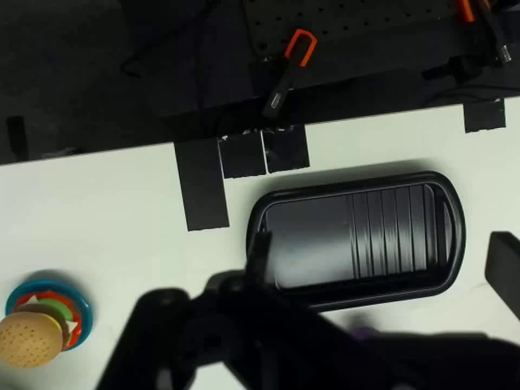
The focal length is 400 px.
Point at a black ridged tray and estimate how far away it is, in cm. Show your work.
Position in the image: (385, 233)
Endpoints: (348, 181), (364, 305)
Size in the image = √((364 − 348)² + (305 − 181)²) = 125 px
Physical size ≈ 15.4 cm
Depth = focal length × physical size ÷ size in the image = 400 × 15.4 ÷ 125 = 49.3 cm
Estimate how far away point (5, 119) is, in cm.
115.1
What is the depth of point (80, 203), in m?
0.47
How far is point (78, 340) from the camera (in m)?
0.49
